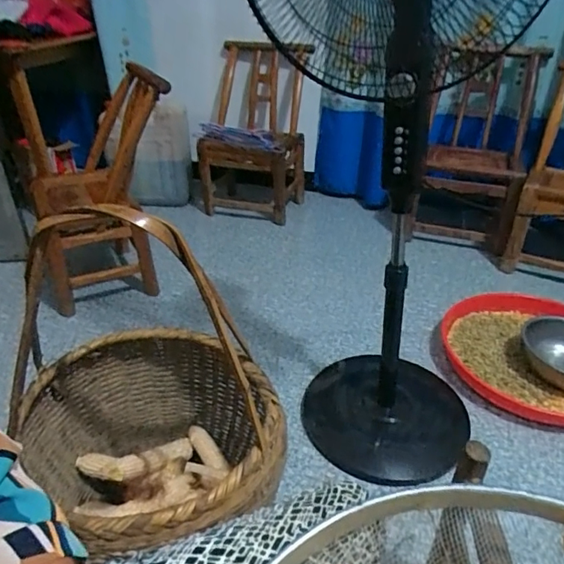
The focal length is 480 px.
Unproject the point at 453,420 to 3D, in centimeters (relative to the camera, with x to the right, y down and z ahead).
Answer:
(39.8, 32.2, 111.6)

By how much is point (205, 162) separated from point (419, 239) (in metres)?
0.81

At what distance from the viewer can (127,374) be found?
2.879 ft

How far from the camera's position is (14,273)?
57.70 inches

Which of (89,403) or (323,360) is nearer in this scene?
(89,403)

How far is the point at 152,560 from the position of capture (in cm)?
41.8

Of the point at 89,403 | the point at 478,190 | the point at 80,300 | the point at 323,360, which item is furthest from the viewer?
the point at 478,190

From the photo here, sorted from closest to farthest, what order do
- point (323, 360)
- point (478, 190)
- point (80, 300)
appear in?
1. point (323, 360)
2. point (80, 300)
3. point (478, 190)

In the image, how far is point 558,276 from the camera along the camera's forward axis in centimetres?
146.7

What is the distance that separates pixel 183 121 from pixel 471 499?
146.2 centimetres

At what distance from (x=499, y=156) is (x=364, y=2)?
1248mm

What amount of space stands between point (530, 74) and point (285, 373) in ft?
4.09

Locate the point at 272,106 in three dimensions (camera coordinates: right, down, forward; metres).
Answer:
(-0.033, -0.623, 1.702)

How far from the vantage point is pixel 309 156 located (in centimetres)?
187.2

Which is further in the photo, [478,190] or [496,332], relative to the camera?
[478,190]

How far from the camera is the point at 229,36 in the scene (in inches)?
62.36

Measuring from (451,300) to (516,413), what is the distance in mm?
430

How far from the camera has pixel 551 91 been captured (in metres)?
1.56

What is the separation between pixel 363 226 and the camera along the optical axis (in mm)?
1784

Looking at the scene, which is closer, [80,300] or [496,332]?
[496,332]

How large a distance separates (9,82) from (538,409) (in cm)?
171.7

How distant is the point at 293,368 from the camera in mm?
1180

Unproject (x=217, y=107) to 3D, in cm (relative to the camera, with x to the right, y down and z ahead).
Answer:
(-24.8, -66.8, 184.5)
